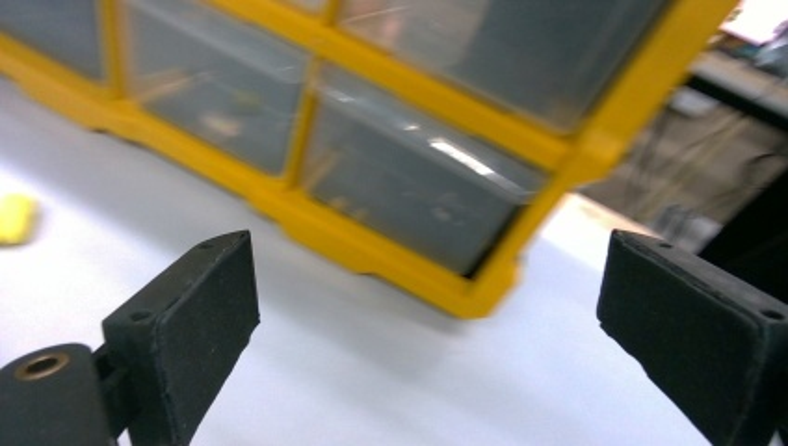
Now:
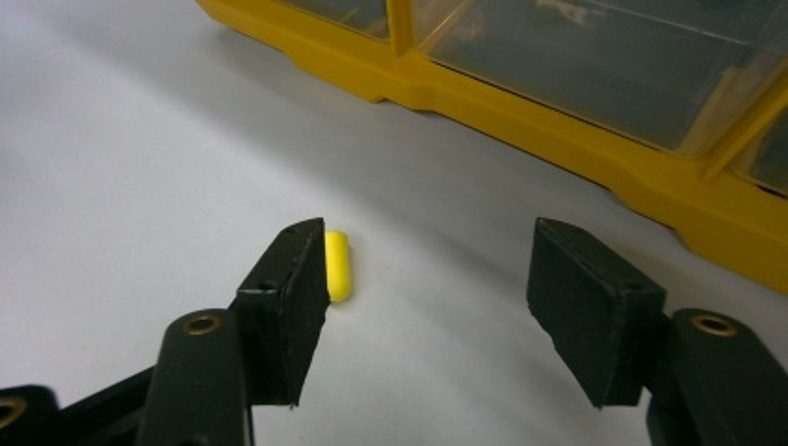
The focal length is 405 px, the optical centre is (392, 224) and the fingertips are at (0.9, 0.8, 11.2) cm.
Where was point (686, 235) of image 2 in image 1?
[287, 227]
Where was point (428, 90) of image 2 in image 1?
[134, 125]
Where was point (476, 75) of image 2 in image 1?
[170, 121]
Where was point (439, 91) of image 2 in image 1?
[142, 127]
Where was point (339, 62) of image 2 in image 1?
[64, 93]
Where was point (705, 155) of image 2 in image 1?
[291, 180]
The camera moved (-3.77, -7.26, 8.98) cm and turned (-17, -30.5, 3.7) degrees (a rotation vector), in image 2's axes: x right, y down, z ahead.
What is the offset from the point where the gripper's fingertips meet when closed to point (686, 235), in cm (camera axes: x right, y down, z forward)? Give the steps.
In image 1: (287, 227)
Lens distortion: small
With the camera's turn undone = (287, 227) rotated by (17, 30.5, -3.7) degrees = (506, 100)
Disparity in x = 506 − 686 = -180 px
Pixels from centre = 506 − 392 = 114 px
Depth = (focal length × move right − pixels from centre × move ahead) ÷ disparity = (405 × (-3.77) − 114 × 8.98) ÷ (-180) = (-1526.85 − 1023.72) ÷ (-180) = -2550.57 ÷ (-180) = 14.2 cm
Right of the camera ≈ 10.5 cm
Down from the camera ≈ 0.4 cm
From the fingertips = (right, down, depth) − fingertips = (10.5, 0.4, 14.2) − (0.9, 0.8, 11.2) = (9.6, -0.4, 3.0) cm
Is that point where the fingertips would close? no
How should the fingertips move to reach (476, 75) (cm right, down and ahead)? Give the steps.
In image 1: (170, 121)
Lens distortion: small
With the camera's turn undone = (170, 121) rotated by (17, 30.5, -3.7) degrees = (386, 9)
Disparity in x = 386 − 476 = -90 px
Pixels from centre = 386 − 392 = -6 px
Depth = (focal length × move right − pixels from centre × move ahead) ÷ disparity = (405 × (-3.77) − (-6) × 8.98) ÷ (-90) = (-1526.85 − (-53.88)) ÷ (-90) = -1472.97 ÷ (-90) = 16.4 cm
Right of the camera = (x − centre x) × depth ÷ focal length = (476 − 392) × 16.4 ÷ 405 = 3.4 cm
Down from the camera = (y − centre y) × depth ÷ focal length = (75 − 224) × 16.4 ÷ 405 = -6.0 cm
From the fingertips = (right, down, depth) − fingertips = (3.4, -6.0, 16.4) − (0.9, 0.8, 11.2) = (2.5, -6.8, 5.2) cm
Is that point where the fingertips would close? no
